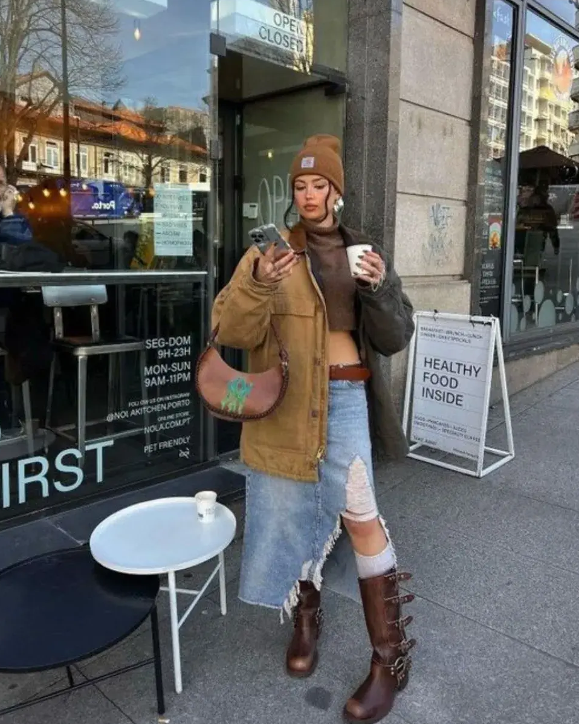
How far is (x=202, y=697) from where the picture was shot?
2.31 m

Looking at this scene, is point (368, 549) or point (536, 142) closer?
point (368, 549)

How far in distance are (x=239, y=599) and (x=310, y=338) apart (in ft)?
4.54

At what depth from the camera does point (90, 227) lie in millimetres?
4640

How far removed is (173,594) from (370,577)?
685mm

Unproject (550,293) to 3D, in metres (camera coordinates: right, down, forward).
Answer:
(3.09, -0.81, 7.67)

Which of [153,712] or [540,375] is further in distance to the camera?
[540,375]

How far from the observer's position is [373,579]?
7.42 ft

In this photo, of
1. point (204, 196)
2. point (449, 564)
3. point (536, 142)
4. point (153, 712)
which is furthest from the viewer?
point (536, 142)

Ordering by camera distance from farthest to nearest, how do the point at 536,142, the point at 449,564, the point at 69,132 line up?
the point at 536,142
the point at 69,132
the point at 449,564

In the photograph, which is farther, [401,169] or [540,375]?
[540,375]

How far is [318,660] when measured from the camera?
2.50 m

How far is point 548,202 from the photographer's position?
7454 millimetres

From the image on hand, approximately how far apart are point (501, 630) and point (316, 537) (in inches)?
39.6

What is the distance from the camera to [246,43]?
167 inches

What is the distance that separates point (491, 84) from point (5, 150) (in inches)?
163

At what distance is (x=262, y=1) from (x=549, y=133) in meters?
4.16

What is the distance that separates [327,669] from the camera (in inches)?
96.8

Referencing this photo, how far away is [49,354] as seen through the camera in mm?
3904

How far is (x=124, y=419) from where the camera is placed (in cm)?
399

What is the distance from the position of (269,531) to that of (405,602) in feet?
1.86

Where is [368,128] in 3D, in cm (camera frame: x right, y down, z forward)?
(57, -168, 465)

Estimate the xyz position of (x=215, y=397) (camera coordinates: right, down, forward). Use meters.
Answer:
(-0.24, 0.12, 2.11)
